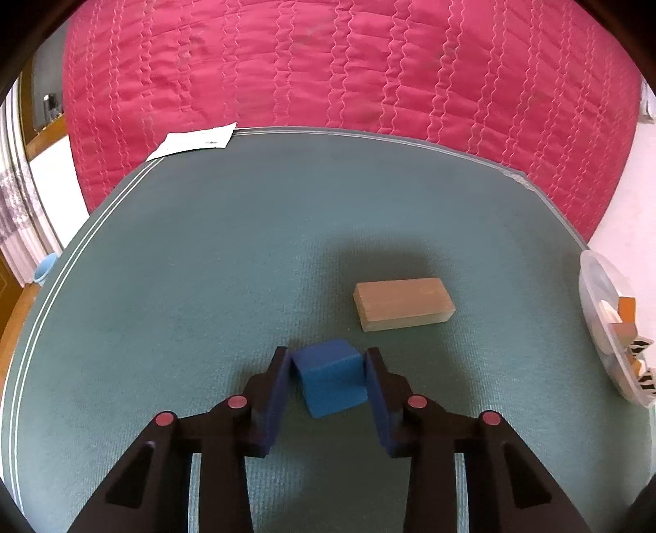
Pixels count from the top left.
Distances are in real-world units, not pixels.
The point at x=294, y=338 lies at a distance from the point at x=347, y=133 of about 0.384 meters.
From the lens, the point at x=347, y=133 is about 0.379 meters away.
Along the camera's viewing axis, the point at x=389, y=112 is 0.381 meters out.
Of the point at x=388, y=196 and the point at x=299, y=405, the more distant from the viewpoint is the point at x=388, y=196.
